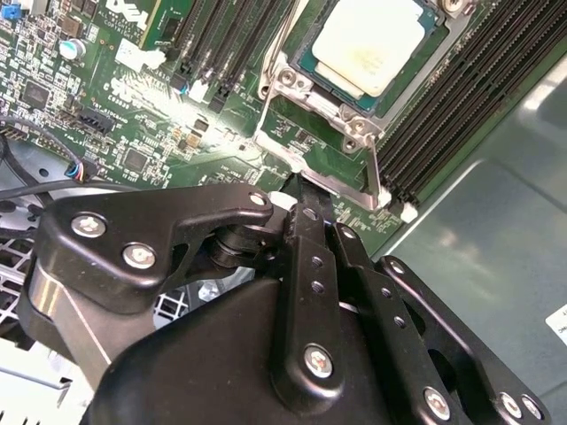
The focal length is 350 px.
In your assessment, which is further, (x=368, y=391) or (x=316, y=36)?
(x=316, y=36)

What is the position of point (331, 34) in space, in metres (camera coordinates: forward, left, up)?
(0.164, -0.023, 0.082)

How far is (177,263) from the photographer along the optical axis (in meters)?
0.094

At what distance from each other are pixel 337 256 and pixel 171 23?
0.122m

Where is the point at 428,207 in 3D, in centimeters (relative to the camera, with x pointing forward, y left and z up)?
(21.6, -9.0, 0.2)

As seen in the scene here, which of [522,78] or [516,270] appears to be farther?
[522,78]

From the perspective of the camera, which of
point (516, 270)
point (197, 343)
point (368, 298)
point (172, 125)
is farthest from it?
point (172, 125)

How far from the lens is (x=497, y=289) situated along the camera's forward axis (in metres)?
0.152

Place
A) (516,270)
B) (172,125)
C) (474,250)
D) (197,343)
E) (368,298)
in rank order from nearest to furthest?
(197,343) < (368,298) < (516,270) < (474,250) < (172,125)

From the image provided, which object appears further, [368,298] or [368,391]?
[368,298]

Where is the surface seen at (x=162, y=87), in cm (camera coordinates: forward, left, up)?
(18.3, 6.2, 6.5)

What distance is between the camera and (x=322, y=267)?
9.1 cm

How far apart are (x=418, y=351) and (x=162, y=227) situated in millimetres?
64

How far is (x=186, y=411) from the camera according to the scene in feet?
0.165

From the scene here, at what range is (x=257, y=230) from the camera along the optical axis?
0.358 ft

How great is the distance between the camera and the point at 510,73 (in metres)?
0.180

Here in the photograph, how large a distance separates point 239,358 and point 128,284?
0.96 inches

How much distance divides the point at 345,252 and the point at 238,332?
0.055 m

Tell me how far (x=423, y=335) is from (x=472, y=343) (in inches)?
0.51

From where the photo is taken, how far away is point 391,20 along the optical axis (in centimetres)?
16.2

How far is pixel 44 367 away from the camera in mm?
177

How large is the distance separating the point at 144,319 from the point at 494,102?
0.658ft

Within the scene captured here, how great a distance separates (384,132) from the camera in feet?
0.634
